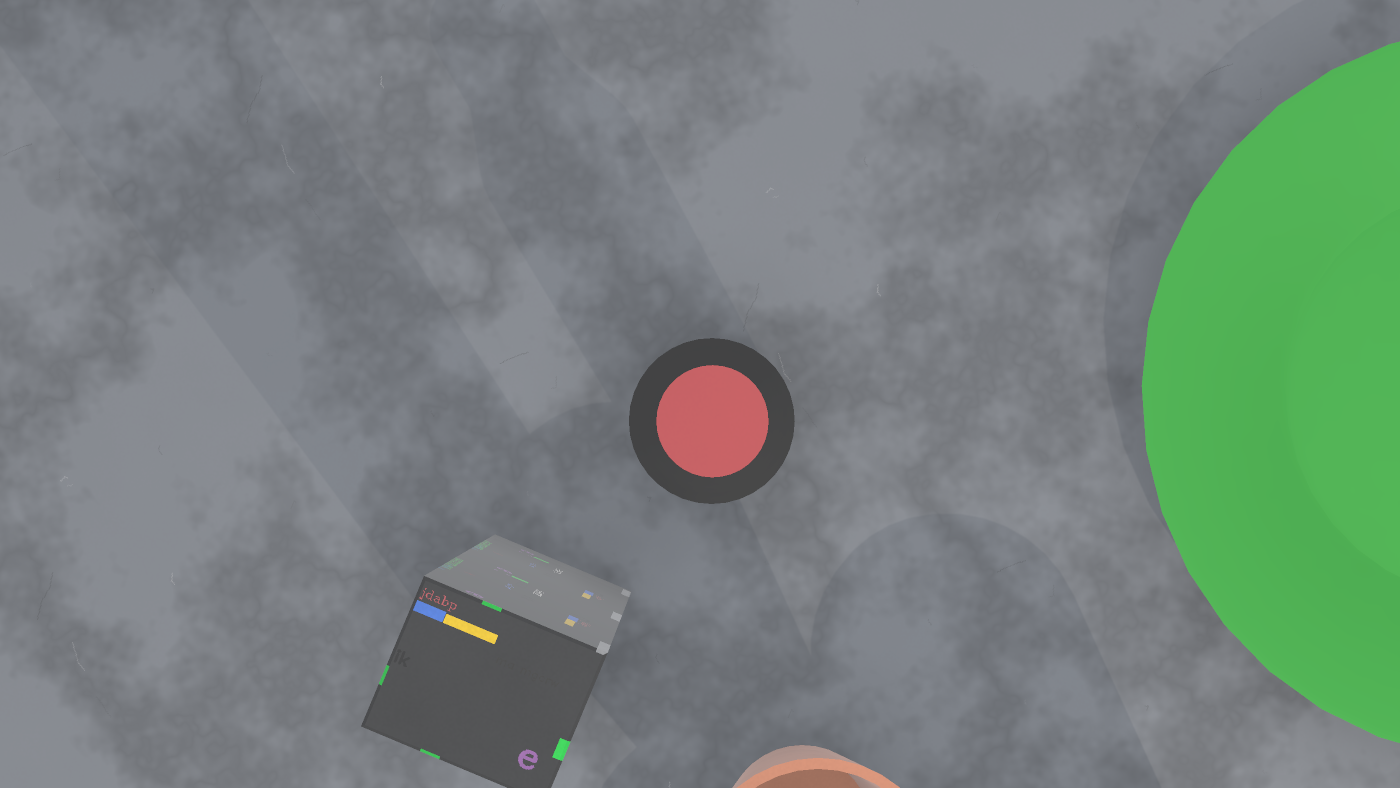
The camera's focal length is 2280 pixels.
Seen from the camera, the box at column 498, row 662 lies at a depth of 528 millimeters.
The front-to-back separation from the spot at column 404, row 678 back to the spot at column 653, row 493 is 186 millimeters.
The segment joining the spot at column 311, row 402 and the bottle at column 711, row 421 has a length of 164 millimeters.
